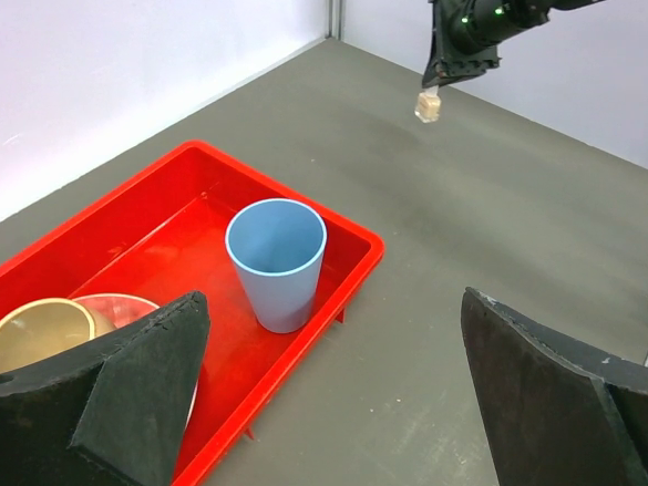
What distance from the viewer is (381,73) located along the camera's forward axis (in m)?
0.802

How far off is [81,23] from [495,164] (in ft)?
1.947

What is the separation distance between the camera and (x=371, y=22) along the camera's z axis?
850mm

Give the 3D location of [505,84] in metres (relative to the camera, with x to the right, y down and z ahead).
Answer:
(0.312, -0.272, 0.733)

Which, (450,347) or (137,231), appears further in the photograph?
(137,231)

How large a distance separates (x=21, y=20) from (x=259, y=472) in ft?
1.813

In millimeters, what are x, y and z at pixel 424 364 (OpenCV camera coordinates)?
(104, 126, 444)

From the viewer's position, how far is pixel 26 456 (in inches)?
2.51

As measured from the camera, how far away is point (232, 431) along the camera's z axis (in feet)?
1.074

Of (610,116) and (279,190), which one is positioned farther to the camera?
(610,116)

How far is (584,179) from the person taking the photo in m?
0.625

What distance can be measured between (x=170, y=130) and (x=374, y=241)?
426mm

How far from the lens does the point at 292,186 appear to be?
1.997 feet

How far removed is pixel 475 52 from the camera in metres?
0.488

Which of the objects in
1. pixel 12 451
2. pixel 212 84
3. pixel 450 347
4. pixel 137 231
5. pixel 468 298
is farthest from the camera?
pixel 212 84

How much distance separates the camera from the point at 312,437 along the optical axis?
0.399m

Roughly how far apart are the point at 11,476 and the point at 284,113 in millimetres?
701

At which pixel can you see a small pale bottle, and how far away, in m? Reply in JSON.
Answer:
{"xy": [427, 109], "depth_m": 0.625}
